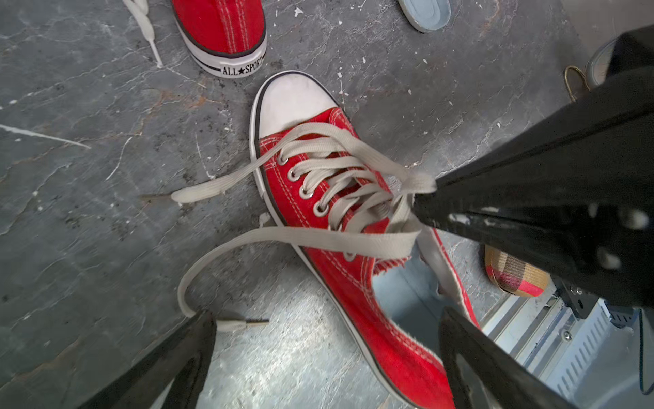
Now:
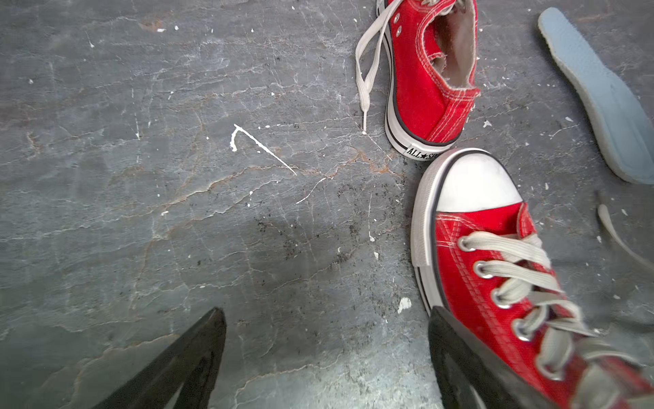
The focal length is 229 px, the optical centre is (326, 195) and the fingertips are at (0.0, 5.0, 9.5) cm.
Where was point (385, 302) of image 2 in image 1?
[245, 226]
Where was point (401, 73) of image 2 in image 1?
out of view
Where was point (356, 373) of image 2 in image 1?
[238, 293]
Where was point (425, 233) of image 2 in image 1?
[254, 161]
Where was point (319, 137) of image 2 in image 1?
[101, 91]
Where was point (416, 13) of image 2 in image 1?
out of view
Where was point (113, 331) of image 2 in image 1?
out of view
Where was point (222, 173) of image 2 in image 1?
out of view
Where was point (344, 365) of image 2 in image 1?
[224, 294]
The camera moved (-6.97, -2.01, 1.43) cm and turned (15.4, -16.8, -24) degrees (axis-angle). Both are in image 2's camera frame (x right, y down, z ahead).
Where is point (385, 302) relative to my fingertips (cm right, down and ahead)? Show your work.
Match in image 1: (245, 226)
Lens distortion: small
Corrected for the turn = (245, 226) rotated by (-15.4, 16.8, 24) degrees = (293, 264)
Parallax in x = 293 - 385 = -92 px
Pixels from centre = 293 - 326 = -33 px
Depth = (focal length * move right - pixels from centre * move ahead) / parallax = (229 * (-6.97) - (-33) * 1.43) / (-92) = (-1596.13 - (-47.19)) / (-92) = -1548.94 / (-92) = 16.8 cm
Right of the camera: about 4.3 cm
Down from the camera: about 7.4 cm
Offset = (right, down, depth) - fingertips = (4.3, 7.4, 16.8) - (0.0, 5.0, 9.5) = (4.3, 2.4, 7.3) cm
Between the fingers? no
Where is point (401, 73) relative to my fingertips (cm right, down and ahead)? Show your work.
Match in image 1: out of view, so can't triangulate
Depth: about 19.8 cm
Right of the camera: about 6.4 cm
Down from the camera: about -9.9 cm
Offset = (right, down, depth) - fingertips = (6.4, -9.9, 19.8) - (0.0, 5.0, 9.5) = (6.4, -14.9, 10.3) cm
Between the fingers? no
